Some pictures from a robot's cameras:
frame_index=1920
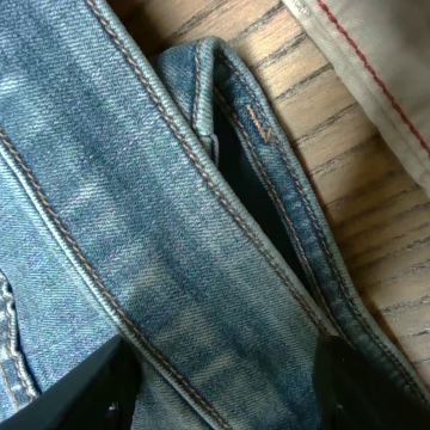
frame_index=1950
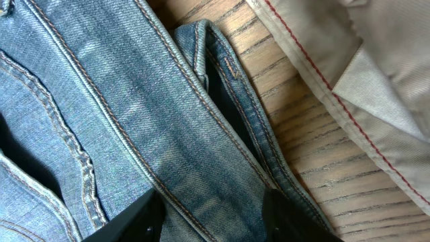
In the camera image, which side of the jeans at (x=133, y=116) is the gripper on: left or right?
right

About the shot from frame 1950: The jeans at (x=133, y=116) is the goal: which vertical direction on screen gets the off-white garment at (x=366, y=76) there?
down

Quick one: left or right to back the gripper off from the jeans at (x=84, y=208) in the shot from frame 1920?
right

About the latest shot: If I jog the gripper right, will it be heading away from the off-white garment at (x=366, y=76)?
No.

